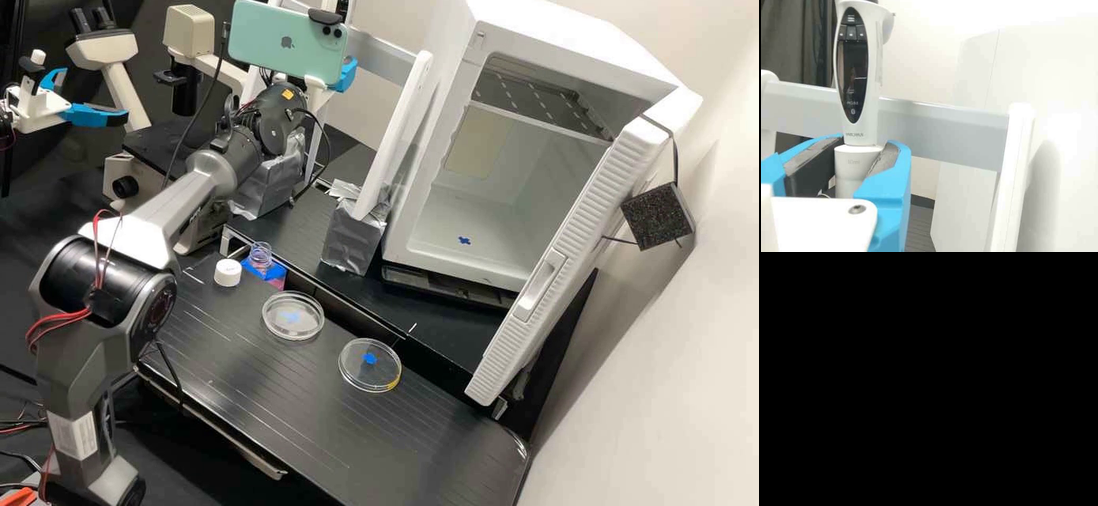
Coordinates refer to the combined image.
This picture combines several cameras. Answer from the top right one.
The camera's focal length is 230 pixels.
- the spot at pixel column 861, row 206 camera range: 0.069 m.
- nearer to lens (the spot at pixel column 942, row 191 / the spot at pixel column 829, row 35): The spot at pixel column 942, row 191.
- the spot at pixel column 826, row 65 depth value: 1.024 m.
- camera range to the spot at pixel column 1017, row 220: 0.194 m.
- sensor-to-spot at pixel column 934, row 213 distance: 0.534 m.
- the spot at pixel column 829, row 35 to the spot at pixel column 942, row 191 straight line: 0.862 m.
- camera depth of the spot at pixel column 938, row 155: 0.213 m.
